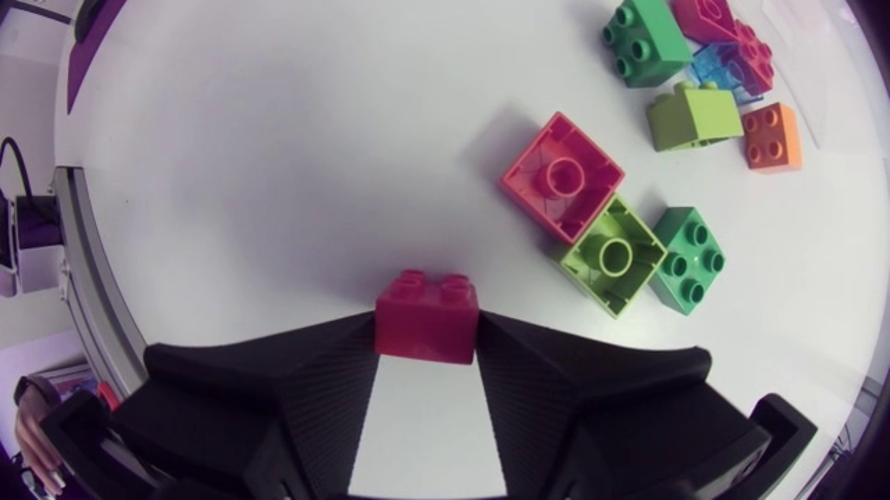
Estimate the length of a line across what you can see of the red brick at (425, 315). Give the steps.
Real size ~ 4.0 cm
Endpoints: (374, 310), (477, 321)
Size in pixels = sqrt((477 - 374)**2 + (321 - 310)**2) = 104 px
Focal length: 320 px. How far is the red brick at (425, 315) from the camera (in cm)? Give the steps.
Distance = focal length * real size / size in pixels = 320 * 4.0 / 104 = 12.3 cm
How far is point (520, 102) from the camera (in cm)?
11.5
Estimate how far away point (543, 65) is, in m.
0.113
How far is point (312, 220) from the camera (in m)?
0.128
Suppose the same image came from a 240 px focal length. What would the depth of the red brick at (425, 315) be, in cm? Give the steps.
Distance = focal length * real size / size in pixels = 240 * 4.0 / 104 = 9.2 cm
